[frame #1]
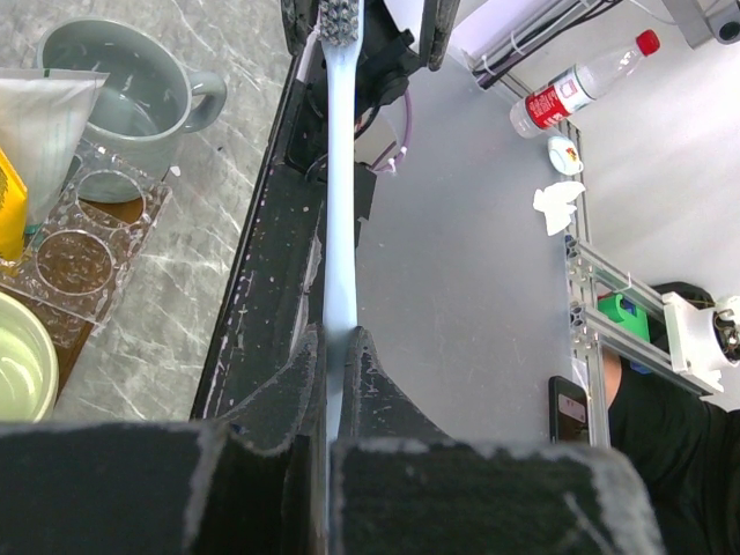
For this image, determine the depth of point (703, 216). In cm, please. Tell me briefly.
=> Around 143.0 cm.
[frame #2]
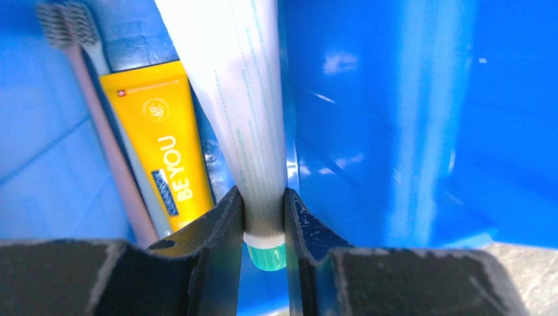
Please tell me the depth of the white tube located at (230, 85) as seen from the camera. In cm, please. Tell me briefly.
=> 10.5 cm or so.
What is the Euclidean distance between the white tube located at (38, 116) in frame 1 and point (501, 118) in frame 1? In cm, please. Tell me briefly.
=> Straight line: 71.7 cm.
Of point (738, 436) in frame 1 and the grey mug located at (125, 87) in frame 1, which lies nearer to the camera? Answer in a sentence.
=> The grey mug located at (125, 87) in frame 1 is nearer.
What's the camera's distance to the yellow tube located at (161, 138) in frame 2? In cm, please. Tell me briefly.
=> Approximately 16.6 cm.
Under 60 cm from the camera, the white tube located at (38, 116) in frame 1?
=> yes
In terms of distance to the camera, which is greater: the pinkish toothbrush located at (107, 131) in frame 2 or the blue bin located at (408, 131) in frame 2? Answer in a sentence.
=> The pinkish toothbrush is the more distant one.
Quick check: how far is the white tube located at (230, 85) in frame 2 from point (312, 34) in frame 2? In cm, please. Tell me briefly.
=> approx 6.7 cm
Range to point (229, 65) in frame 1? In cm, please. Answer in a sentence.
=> I'd say 51.9 cm.
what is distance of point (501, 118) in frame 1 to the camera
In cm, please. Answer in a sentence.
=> That's 81.7 cm.
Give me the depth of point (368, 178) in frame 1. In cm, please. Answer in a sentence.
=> I'd say 58.2 cm.
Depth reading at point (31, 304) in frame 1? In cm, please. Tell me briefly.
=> About 26.1 cm from the camera.
